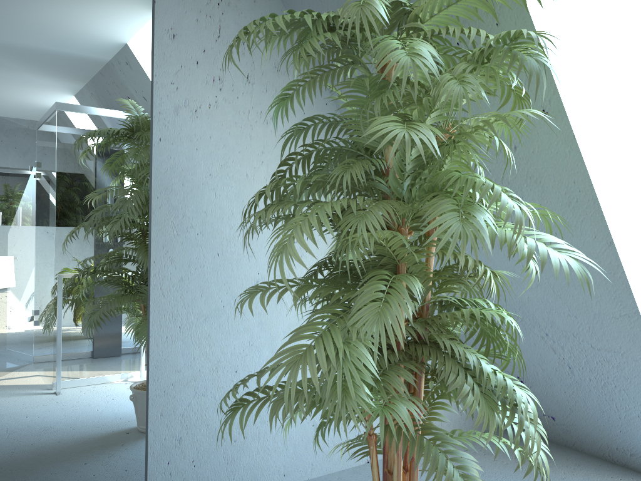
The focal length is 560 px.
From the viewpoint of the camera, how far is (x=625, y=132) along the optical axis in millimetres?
2095

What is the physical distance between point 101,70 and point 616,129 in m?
1.95

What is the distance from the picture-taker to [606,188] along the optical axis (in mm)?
2029

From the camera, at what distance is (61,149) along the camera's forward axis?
204 centimetres

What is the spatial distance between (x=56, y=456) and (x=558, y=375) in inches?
90.3

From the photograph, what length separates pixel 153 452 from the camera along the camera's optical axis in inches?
87.8

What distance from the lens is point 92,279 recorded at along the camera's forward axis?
82.9 inches

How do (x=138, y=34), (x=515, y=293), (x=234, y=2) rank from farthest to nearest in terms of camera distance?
(x=515, y=293), (x=234, y=2), (x=138, y=34)

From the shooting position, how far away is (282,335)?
2561mm

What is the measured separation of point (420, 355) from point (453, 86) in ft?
2.21

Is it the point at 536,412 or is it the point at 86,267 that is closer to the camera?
the point at 536,412

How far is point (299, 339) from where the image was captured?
48.3 inches

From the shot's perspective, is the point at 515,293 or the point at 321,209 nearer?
the point at 321,209

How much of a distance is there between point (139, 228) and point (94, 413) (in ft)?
2.38

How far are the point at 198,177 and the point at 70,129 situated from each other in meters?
0.51

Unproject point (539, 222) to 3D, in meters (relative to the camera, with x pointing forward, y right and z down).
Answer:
(1.75, 0.69, -0.06)

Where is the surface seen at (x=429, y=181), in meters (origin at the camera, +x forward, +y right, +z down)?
(1.45, 0.28, -0.15)

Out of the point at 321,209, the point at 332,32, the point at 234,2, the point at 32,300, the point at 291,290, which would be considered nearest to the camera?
the point at 291,290

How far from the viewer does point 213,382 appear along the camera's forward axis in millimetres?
2372

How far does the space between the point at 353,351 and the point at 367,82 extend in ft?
2.04

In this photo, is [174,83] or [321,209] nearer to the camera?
[321,209]

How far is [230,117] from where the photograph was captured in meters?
2.40

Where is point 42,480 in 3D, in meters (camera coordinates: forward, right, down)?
(2.02, -1.01, 0.87)
